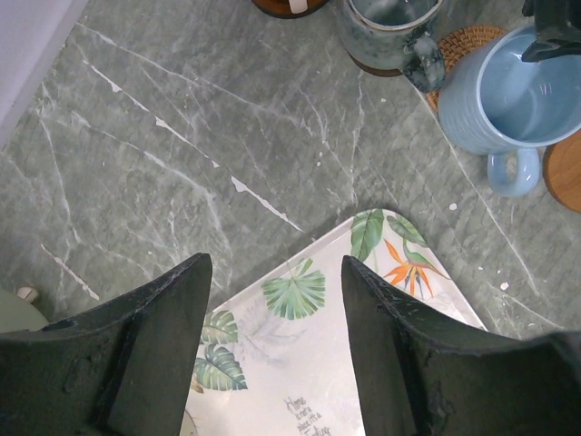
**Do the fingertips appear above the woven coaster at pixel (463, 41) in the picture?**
No

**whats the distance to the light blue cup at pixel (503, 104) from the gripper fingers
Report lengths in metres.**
0.307 m

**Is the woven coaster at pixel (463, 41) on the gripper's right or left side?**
Right

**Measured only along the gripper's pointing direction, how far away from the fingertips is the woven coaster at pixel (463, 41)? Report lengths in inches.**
11.0 in

